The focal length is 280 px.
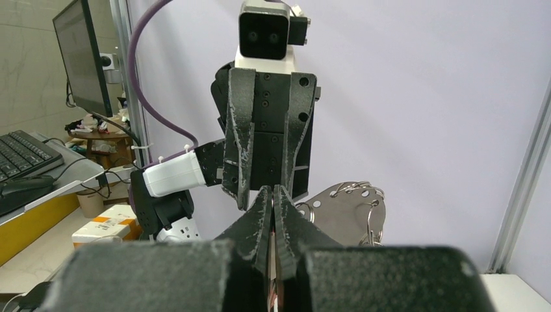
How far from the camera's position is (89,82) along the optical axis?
56.3 cm

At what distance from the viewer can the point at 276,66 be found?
253mm

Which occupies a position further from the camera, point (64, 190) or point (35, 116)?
point (35, 116)

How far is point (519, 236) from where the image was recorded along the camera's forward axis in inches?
30.91

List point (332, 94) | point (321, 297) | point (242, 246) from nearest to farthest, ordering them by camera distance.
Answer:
point (321, 297), point (242, 246), point (332, 94)

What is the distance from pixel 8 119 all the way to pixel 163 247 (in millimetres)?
3257

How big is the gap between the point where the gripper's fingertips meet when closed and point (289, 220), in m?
0.05

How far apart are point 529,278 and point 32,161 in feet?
4.01

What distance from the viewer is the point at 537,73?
0.67 metres

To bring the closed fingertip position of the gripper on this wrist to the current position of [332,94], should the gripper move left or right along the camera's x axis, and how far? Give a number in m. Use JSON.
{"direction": "right", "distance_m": 0.140}

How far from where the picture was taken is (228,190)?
9.09 inches

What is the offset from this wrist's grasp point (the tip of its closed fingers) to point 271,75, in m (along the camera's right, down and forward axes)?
(-0.003, -0.088, 0.088)

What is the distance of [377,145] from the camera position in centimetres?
73.1

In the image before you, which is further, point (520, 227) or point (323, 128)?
point (520, 227)

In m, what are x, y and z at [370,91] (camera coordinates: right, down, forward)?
(0.232, -0.164, 0.686)

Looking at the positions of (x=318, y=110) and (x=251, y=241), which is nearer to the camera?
(x=251, y=241)

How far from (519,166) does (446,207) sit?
21.1 centimetres

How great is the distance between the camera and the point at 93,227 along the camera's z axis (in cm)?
122.9

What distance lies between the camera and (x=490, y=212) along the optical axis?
792 mm

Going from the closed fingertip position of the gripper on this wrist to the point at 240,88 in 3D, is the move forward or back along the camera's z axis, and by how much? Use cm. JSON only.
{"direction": "forward", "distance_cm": 7.6}

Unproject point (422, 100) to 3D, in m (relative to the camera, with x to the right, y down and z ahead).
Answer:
(0.362, -0.144, 0.691)

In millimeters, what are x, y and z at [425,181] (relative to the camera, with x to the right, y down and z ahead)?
(408, 64, 762)

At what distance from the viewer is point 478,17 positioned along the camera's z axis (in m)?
0.63

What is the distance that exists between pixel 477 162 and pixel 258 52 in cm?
74.9

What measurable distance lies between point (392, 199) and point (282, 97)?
650mm

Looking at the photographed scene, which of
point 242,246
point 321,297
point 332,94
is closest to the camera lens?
point 321,297

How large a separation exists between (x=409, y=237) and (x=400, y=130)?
0.33 metres
